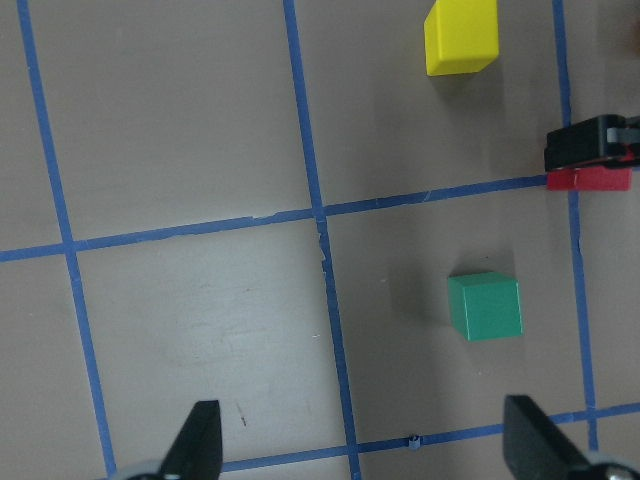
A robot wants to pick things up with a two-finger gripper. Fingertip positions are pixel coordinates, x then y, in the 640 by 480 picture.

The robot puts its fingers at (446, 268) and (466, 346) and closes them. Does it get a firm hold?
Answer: Yes

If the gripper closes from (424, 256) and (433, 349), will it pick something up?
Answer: No

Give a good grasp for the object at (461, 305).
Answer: [[437, 303], [523, 303]]

